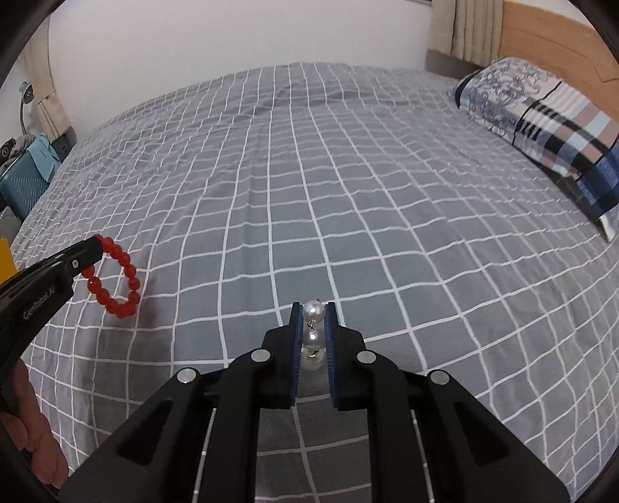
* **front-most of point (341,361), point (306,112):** point (341,361)
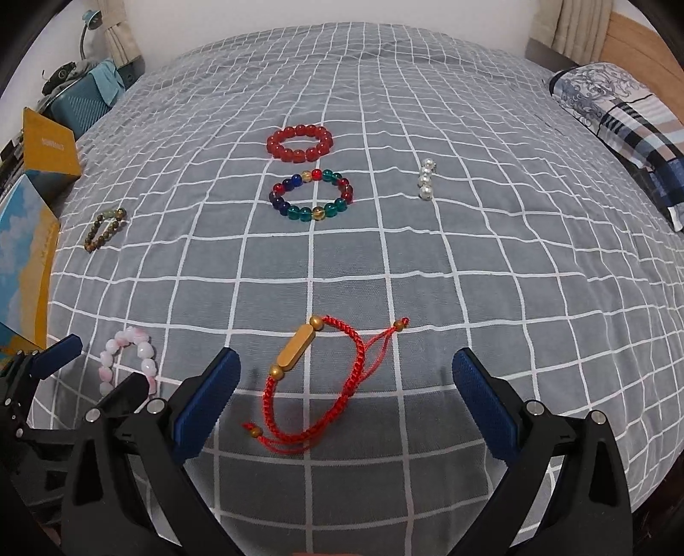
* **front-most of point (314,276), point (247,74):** point (314,276)
